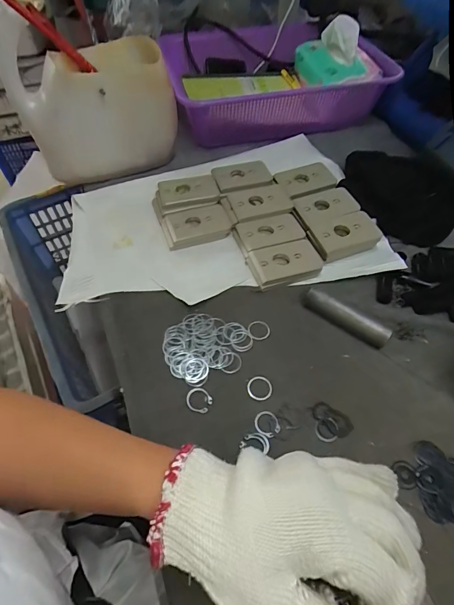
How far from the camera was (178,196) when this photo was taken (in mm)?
486

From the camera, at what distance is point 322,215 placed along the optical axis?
46.7 cm

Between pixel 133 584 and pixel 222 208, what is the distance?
1.348ft

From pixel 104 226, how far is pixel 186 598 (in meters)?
0.41

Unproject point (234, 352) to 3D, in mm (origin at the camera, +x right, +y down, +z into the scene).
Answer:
(8, 52, 380)

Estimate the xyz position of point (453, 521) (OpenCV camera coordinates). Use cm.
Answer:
(17.7, 17.2, 29.0)

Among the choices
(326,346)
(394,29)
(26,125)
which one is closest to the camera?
(326,346)

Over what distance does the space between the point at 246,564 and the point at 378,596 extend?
6.7 cm

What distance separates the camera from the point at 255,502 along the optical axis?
20.5cm

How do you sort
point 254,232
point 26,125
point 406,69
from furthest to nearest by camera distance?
point 26,125
point 406,69
point 254,232

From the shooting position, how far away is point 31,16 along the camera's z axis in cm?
42.4

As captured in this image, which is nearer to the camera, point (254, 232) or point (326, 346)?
point (326, 346)

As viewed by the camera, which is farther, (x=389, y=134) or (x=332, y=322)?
(x=389, y=134)

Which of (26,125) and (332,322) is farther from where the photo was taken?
(26,125)

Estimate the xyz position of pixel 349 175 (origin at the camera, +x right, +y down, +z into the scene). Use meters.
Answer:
(0.174, -0.181, 0.528)

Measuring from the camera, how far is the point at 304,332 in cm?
39.4

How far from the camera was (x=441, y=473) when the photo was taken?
0.31 meters

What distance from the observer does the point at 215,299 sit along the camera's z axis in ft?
1.35

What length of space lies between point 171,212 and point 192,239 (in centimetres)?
5.2

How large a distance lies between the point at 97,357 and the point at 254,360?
0.56 m

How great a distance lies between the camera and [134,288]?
0.42 metres

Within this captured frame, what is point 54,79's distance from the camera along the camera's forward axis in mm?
474

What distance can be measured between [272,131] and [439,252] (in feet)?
1.05
